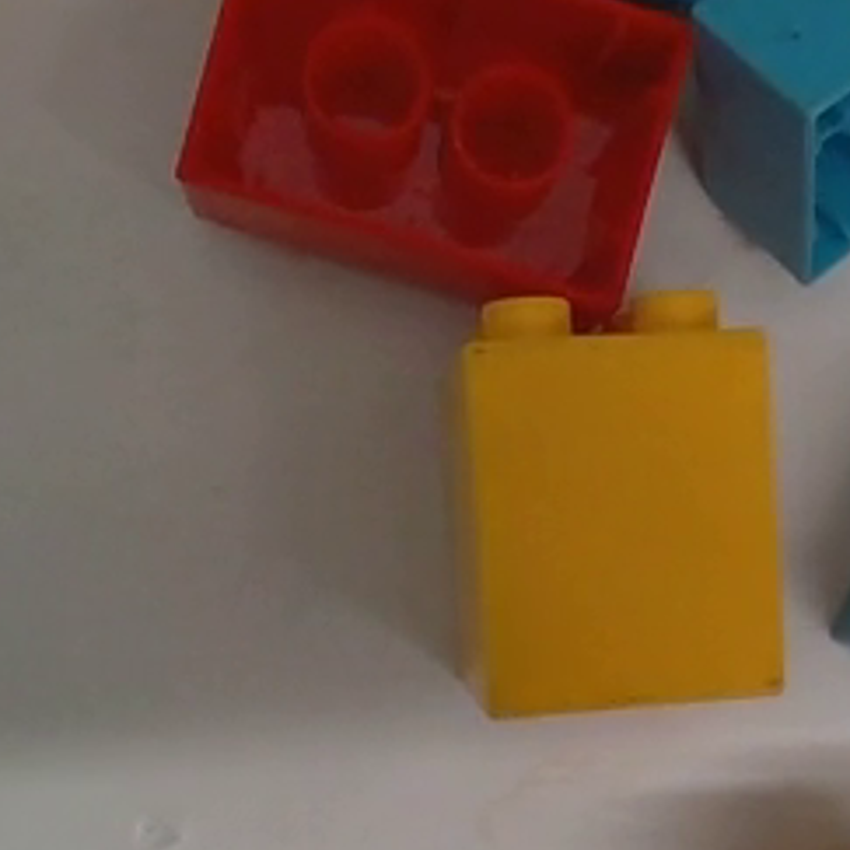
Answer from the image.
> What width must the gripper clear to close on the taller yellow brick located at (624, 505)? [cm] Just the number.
3
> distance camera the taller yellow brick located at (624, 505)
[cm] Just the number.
14
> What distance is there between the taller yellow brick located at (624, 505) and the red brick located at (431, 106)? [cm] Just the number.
5
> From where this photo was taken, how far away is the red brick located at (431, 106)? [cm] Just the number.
15
